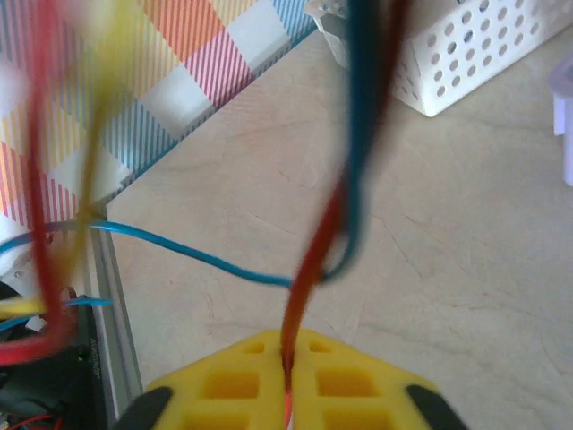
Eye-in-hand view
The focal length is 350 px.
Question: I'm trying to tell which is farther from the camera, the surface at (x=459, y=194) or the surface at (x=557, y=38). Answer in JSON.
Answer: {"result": "surface at (x=557, y=38)"}

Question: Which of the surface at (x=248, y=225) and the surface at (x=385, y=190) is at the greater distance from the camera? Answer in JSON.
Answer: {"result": "surface at (x=248, y=225)"}

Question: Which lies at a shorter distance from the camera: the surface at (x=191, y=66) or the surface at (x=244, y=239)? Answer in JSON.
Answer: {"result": "surface at (x=244, y=239)"}

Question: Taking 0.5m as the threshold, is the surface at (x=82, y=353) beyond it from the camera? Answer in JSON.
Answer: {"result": false}

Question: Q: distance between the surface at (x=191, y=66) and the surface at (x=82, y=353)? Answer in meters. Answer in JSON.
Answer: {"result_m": 0.426}

